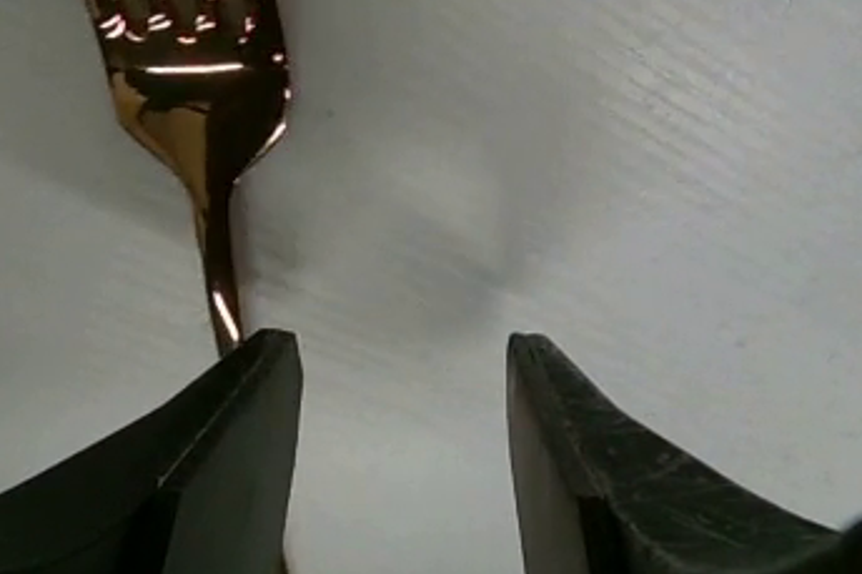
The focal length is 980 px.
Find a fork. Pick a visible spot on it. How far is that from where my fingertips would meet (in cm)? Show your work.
Where the fingertips would meet: at (394, 349), depth ≈ 14.9 cm
Fork: at (201, 83), depth ≈ 12.4 cm
Forward = object depth - fingertip depth = 12.4 - 14.9 = -2.5 cm
Right of the fingertips ≈ -2.3 cm
Down from the fingertips ≈ -3.6 cm
Total distance = √(forward² + right² + down²) = √((-2.5)² + (-2.3)² + (-3.6)²) = 4.9 cm
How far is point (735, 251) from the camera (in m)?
0.146
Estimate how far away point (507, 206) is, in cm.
14.0
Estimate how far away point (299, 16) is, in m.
0.118
